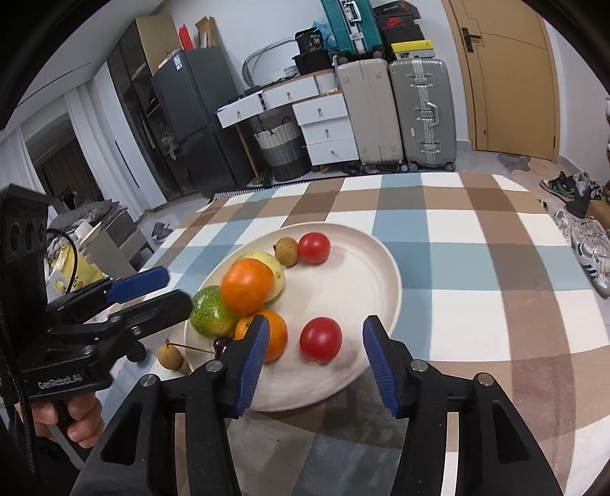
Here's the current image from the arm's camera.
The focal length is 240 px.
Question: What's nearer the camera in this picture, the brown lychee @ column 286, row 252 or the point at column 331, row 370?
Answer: point at column 331, row 370

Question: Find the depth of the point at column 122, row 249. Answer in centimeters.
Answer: 131.7

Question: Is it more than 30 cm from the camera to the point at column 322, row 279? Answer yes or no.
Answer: no

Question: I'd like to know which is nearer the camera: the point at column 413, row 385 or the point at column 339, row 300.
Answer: point at column 413, row 385

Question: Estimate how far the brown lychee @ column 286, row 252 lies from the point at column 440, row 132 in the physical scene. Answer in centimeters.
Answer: 147.0

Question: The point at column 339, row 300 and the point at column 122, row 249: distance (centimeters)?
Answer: 185.3

